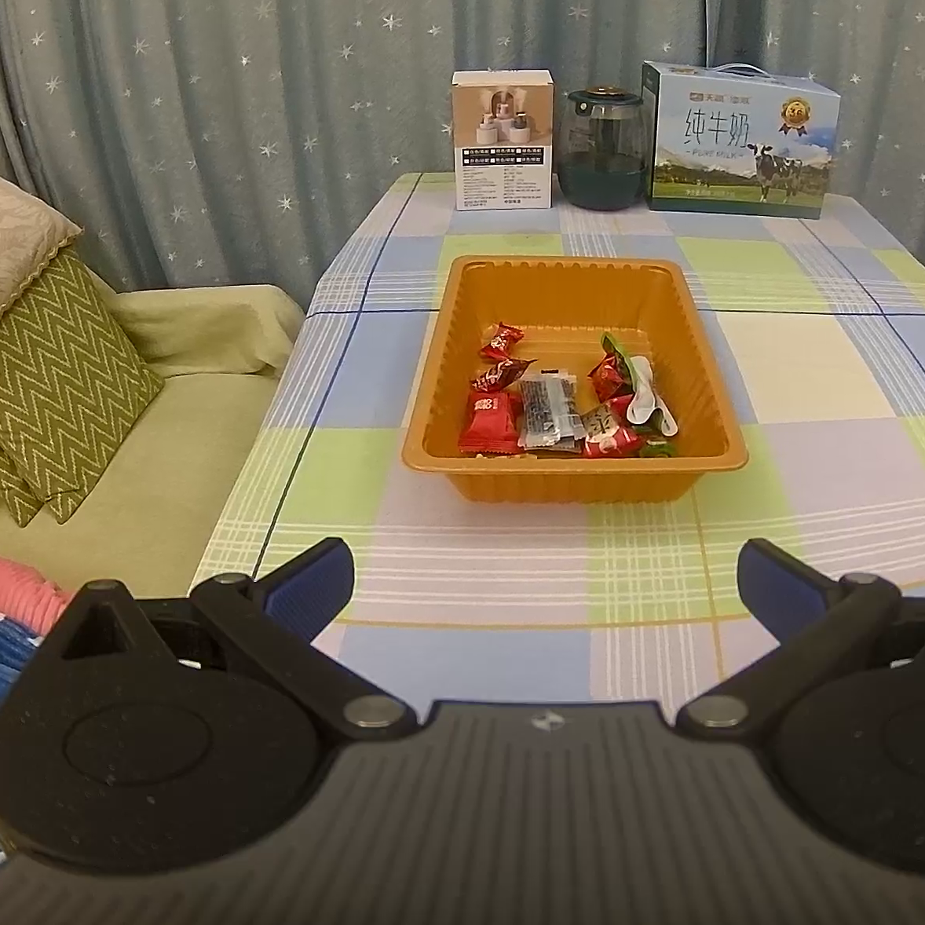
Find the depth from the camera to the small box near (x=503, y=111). ~70.5cm
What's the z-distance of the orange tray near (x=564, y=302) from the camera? ~55.7cm
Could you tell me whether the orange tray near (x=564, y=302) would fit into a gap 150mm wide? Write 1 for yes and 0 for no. 0
